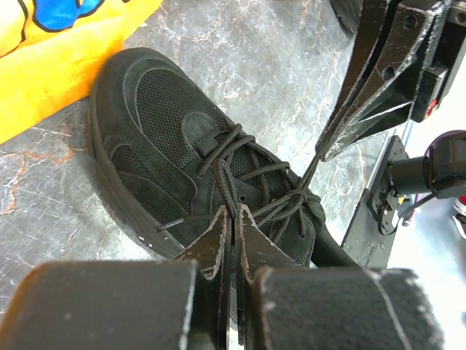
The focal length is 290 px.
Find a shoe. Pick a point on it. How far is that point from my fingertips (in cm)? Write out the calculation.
Where the fingertips would meet: pixel (234, 211), depth ≈ 14.9 cm
Shoe: pixel (159, 135), depth ≈ 18.5 cm
Forward = object depth − fingertip depth = 18.5 − 14.9 = 3.6 cm
Right of the fingertips ≈ -4.9 cm
Down from the fingertips ≈ -4.5 cm
Straight-line distance = √(forward² + right² + down²) = √(3.6² + (-4.9)² + (-4.5)²) = 7.6 cm
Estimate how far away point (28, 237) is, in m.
0.181
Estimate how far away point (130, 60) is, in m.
0.185
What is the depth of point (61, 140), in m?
0.201
